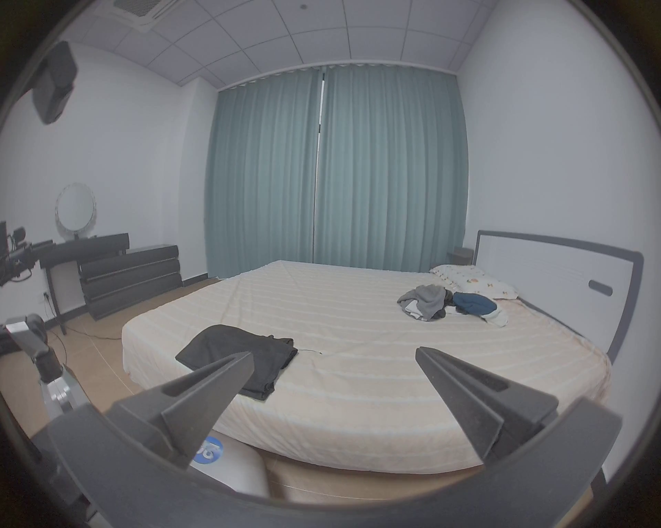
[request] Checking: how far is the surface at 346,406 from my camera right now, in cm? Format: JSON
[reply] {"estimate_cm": 32.6}
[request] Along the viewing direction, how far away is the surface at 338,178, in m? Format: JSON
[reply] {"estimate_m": 1.805}
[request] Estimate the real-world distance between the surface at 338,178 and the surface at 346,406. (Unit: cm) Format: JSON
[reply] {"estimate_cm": 192.6}
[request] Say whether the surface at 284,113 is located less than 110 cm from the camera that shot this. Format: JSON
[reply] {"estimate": false}
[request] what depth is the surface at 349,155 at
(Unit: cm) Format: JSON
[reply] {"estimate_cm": 173.0}
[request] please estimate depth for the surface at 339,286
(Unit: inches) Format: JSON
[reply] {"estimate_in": 44.3}
